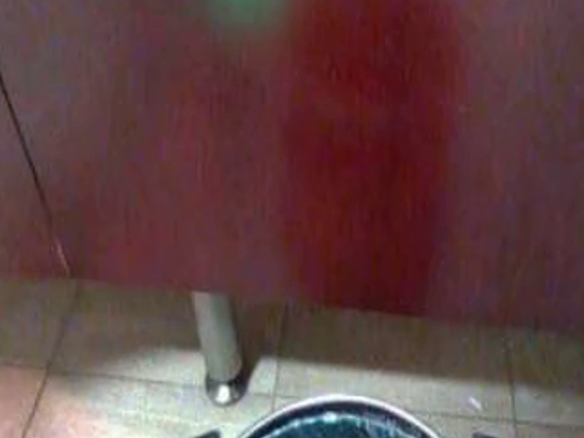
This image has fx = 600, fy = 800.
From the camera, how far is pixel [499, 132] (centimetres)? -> It's about 45.1 cm away.
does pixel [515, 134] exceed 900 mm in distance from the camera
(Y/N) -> N.
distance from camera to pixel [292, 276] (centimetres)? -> Its depth is about 56.7 cm.
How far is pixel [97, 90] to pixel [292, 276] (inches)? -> approx 8.4 in
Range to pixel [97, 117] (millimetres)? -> Roughly 501 mm from the viewpoint.
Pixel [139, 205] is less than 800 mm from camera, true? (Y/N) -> Y.
